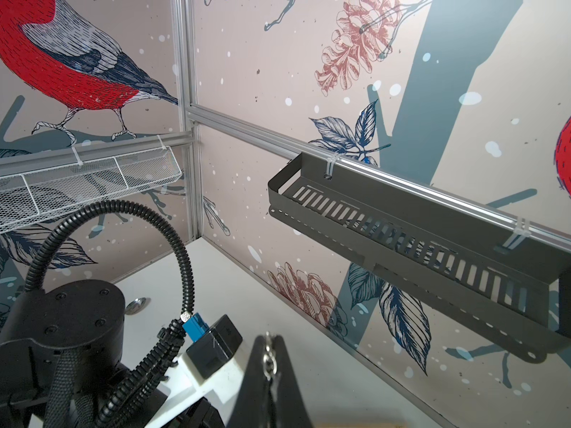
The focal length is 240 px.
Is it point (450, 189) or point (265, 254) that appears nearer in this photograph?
point (450, 189)

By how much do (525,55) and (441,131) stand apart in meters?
0.115

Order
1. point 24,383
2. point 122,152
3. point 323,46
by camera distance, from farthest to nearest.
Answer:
point 122,152
point 323,46
point 24,383

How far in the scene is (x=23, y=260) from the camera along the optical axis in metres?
0.506

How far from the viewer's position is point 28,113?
42.7 cm

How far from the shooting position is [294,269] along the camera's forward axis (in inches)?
27.15

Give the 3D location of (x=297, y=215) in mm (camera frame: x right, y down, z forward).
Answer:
(18, 2, 399)

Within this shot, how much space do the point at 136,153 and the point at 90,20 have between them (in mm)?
251

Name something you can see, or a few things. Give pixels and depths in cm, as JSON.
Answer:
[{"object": "black slotted shelf", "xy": [410, 211], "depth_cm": 41.4}]

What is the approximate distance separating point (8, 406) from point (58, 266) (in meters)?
0.579

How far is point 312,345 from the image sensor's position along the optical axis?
608 mm

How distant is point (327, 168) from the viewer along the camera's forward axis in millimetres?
460

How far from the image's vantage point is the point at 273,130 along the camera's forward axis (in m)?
0.568

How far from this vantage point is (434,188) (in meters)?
0.394

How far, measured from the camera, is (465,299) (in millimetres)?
295

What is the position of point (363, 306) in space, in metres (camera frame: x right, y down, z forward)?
(0.186, 0.208, 0.596)

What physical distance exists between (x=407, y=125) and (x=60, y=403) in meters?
0.521

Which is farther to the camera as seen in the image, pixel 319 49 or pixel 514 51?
pixel 319 49
